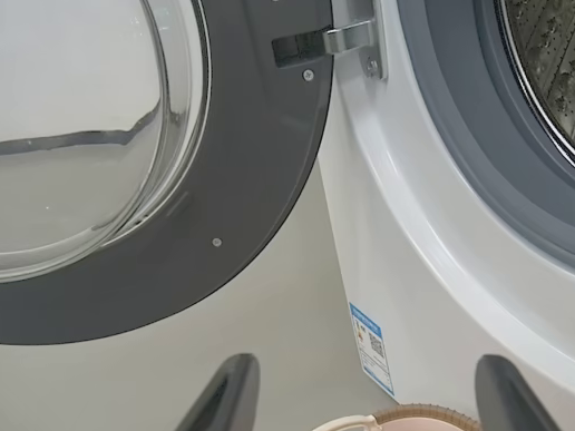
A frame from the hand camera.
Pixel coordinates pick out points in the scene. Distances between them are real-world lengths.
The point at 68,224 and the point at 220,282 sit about 12.3 cm from each other.
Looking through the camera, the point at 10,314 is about 44.3 cm away.
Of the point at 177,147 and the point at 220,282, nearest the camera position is the point at 177,147.
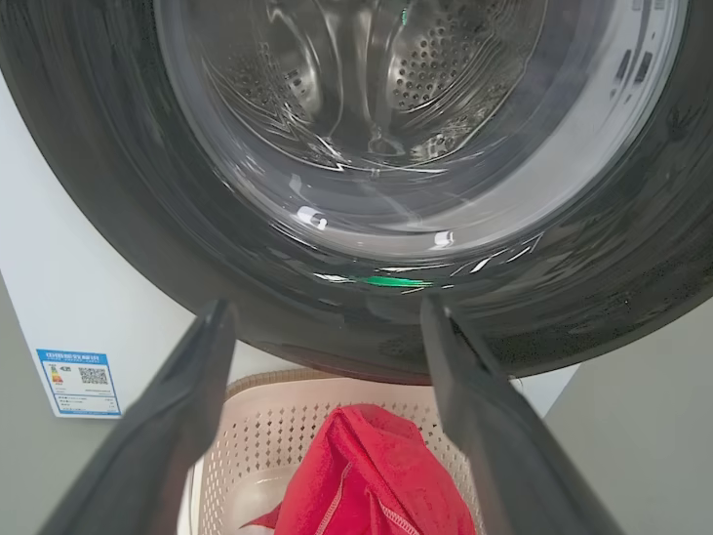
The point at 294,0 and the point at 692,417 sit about 71.2 cm from each other.
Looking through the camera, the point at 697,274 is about 29.6 cm away.
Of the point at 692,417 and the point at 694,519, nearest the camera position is the point at 694,519.
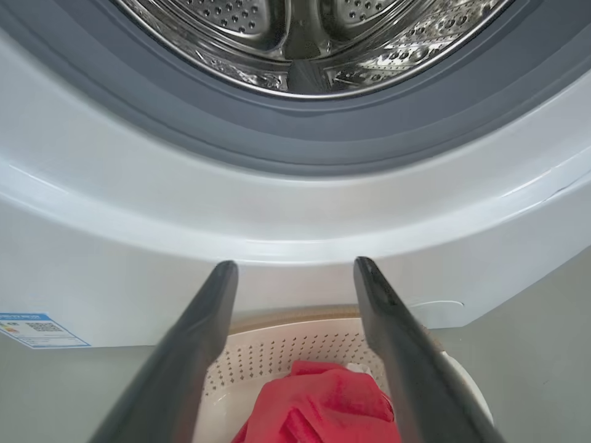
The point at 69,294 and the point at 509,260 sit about 37.7 cm from each other.
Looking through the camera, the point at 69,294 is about 23.5 cm away.
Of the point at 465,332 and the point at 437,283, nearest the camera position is the point at 437,283.
